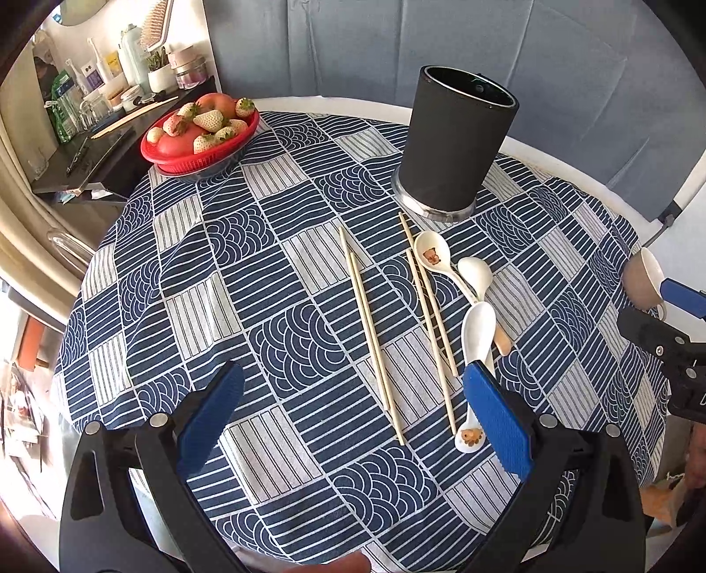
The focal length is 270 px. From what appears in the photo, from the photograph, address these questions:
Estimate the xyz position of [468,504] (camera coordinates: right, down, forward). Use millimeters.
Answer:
(108, 201, 173)

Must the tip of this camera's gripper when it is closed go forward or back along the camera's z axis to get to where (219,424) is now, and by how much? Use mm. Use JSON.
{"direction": "back", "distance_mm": 50}

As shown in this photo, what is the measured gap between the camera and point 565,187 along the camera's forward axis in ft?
1.20

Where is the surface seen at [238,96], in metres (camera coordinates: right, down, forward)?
(-0.255, -0.425, 0.459)

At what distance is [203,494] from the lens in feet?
0.54

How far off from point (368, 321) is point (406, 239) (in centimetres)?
10.7

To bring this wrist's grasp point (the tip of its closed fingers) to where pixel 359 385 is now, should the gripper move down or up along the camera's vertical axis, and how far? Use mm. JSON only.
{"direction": "down", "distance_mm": 51}

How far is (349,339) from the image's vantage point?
0.799ft

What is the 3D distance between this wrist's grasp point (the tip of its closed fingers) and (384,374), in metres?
0.11

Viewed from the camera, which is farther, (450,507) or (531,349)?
(531,349)

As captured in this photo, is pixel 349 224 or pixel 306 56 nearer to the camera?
pixel 349 224

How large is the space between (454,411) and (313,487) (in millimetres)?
142

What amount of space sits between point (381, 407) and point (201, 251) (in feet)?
0.83

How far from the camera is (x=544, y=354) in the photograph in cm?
24.1

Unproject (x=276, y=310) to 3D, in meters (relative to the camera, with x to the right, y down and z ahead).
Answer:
(-0.073, 0.023, 0.252)

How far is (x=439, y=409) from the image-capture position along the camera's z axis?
217 mm

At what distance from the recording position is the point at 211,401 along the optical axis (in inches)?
3.12

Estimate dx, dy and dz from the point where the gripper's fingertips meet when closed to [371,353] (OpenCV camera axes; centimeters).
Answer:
(1.8, 2.4, 10.6)

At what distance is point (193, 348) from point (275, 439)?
0.12m

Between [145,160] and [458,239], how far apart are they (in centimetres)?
51.6

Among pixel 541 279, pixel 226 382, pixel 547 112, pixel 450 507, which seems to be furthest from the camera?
pixel 547 112

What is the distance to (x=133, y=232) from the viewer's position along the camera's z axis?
11.32 inches

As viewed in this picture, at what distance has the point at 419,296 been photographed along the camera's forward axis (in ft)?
0.87

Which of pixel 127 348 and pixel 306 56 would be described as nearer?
pixel 127 348

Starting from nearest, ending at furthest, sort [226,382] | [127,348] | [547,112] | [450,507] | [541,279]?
[226,382], [450,507], [127,348], [541,279], [547,112]

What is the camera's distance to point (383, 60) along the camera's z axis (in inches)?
13.92

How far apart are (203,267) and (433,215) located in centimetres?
27.3
